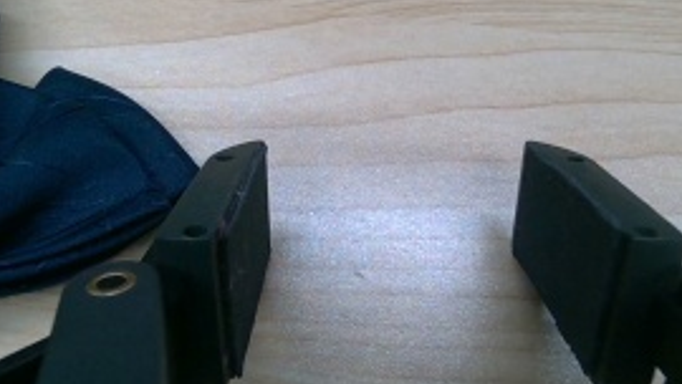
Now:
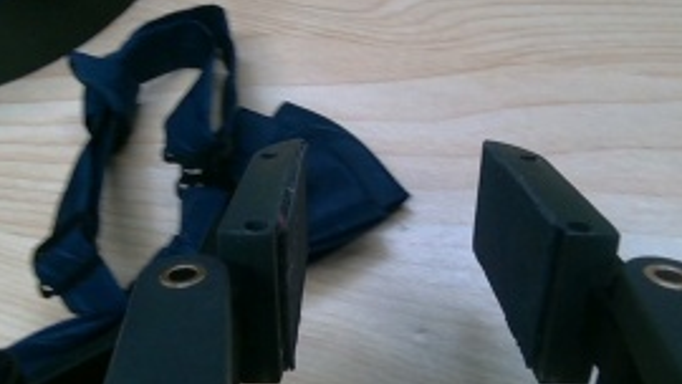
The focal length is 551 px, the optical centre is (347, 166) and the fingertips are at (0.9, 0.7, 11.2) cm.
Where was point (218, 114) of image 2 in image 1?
out of view
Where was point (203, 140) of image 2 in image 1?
out of view
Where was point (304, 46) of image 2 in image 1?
[90, 0]
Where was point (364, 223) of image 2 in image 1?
[147, 218]
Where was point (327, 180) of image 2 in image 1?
[98, 165]
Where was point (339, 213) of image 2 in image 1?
[114, 207]
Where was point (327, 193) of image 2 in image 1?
[97, 182]
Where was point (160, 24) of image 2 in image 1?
out of view
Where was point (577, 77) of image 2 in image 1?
[415, 29]
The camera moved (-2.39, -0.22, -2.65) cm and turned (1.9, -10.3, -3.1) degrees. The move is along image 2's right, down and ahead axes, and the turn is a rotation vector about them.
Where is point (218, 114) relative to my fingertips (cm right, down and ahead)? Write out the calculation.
Same point in image 1: out of view, so can't triangulate
Depth by eye ≈ 13.7 cm
Right of the camera = (x − centre x) × depth / focal length = (218 − 347) × 13.7 / 551 = -3.2 cm
Down from the camera = (y − centre y) × depth / focal length = (114 − 166) × 13.7 / 551 = -1.3 cm
From the fingertips = (right, down, depth) − fingertips = (-3.2, -1.3, 13.7) − (0.9, 0.7, 11.2) = (-4.1, -2.0, 2.5) cm
Between the fingers? no
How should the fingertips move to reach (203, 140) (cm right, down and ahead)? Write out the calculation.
Same point in image 1: out of view, so can't triangulate
Depth by eye ≈ 13.1 cm
Right of the camera = (x − centre x) × depth / focal length = (203 − 347) × 13.1 / 551 = -3.4 cm
Down from the camera = (y − centre y) × depth / focal length = (140 − 166) × 13.1 / 551 = -0.6 cm
From the fingertips = (right, down, depth) − fingertips = (-3.4, -0.6, 13.1) − (0.9, 0.7, 11.2) = (-4.3, -1.3, 1.9) cm
Between the fingers? no
